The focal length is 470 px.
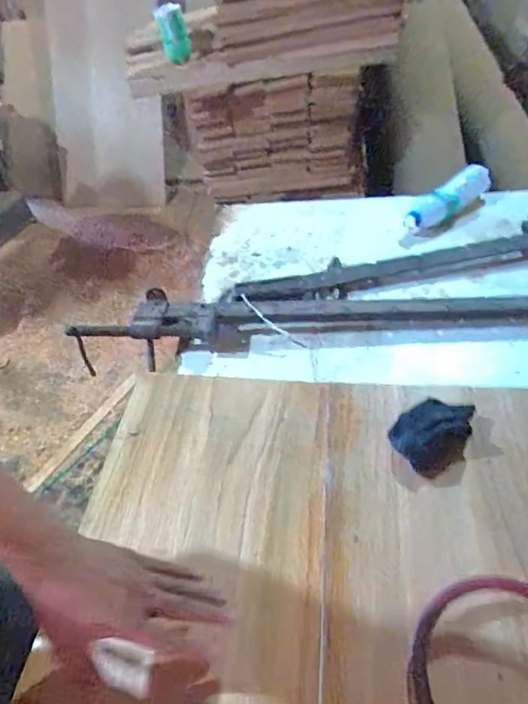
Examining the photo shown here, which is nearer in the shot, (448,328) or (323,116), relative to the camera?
(448,328)

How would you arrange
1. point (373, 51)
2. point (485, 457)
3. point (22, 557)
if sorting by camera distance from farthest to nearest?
point (373, 51), point (485, 457), point (22, 557)

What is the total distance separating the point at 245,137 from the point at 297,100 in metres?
0.255

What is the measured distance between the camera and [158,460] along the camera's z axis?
620 millimetres

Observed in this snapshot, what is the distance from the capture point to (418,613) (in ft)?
1.445

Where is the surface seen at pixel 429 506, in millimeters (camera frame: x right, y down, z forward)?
(186, 175, 531)

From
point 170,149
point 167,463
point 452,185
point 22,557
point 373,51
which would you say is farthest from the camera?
point 170,149

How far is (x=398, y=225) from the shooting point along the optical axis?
3.150 feet

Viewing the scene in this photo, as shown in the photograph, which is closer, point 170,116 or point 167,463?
point 167,463

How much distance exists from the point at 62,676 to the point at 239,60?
1.918 metres

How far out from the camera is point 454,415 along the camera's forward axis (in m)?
0.587

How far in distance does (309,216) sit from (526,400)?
1.869 feet

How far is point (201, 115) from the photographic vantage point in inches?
74.64

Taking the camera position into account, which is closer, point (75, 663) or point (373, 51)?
point (75, 663)

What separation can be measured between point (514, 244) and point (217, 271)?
1.784 ft

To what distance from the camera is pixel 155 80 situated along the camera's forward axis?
1882 millimetres

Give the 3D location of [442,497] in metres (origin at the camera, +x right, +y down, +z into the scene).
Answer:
(0.203, 0.166, 0.535)

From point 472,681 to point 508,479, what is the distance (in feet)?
0.716

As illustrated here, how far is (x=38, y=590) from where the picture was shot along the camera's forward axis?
379mm

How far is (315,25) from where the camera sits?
5.345 feet

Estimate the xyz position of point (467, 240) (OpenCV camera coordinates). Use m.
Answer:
(0.370, -0.201, 0.884)

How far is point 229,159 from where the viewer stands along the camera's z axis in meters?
2.039

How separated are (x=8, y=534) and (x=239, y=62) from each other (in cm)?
185.7
